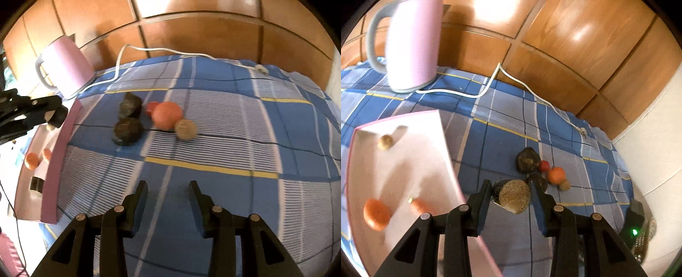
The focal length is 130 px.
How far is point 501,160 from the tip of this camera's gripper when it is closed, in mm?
114

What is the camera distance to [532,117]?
36.6cm

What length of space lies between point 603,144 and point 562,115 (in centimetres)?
29.7

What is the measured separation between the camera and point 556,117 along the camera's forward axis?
0.39 metres

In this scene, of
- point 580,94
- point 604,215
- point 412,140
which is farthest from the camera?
point 580,94

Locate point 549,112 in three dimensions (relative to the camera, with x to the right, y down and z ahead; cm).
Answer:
(12.4, -11.5, 39.3)

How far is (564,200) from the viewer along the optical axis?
0.830 ft

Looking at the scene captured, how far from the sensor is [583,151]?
0.38m

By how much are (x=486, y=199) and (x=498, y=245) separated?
11.8 cm

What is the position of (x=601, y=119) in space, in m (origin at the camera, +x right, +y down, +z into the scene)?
(0.459, -0.147, 0.538)

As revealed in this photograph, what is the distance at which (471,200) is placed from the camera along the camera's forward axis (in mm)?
83

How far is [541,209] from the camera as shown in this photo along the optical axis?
0.249 ft

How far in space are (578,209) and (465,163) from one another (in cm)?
26.5

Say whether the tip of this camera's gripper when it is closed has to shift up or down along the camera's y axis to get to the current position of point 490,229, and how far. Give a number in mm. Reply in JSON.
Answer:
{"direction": "down", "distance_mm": 82}

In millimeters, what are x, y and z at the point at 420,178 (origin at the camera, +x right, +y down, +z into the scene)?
(-132, 44, 156)

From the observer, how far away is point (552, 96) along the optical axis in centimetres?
46.4

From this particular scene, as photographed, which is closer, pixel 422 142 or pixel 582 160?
pixel 422 142

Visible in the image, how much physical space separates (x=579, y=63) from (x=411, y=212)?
1.904ft

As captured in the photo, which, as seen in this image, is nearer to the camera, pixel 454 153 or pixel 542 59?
pixel 454 153

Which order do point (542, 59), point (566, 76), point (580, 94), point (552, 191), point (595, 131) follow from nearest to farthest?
point (552, 191)
point (542, 59)
point (566, 76)
point (580, 94)
point (595, 131)

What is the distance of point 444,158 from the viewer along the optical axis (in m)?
0.19

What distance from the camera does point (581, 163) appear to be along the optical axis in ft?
1.17

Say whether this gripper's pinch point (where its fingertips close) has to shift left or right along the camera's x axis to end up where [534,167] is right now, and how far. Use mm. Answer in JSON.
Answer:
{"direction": "right", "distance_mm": 44}

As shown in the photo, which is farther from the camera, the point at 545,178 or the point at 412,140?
the point at 545,178

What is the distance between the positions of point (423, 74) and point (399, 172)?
22.9 centimetres

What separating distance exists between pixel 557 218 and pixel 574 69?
1.581ft

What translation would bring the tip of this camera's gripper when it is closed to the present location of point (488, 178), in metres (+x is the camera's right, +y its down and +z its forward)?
(-0.035, 0.015, 0.080)
